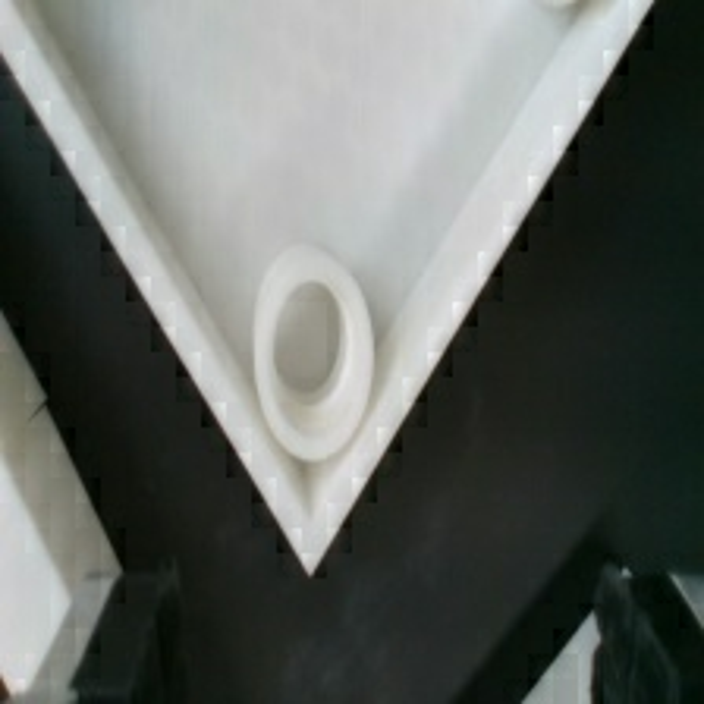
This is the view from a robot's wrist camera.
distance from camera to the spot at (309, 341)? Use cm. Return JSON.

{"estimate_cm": 16.0}

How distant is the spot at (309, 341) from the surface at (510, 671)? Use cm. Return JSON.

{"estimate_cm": 10.8}

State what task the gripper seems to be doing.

Possibly picking or placing a ring-shaped part

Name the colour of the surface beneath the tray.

Black or very dark grey

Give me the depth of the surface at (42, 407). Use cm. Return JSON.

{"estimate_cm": 14.6}

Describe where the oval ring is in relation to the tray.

The oval ring is in the tray, nestled in its pointed corner.

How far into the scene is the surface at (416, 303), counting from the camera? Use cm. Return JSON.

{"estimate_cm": 16.1}

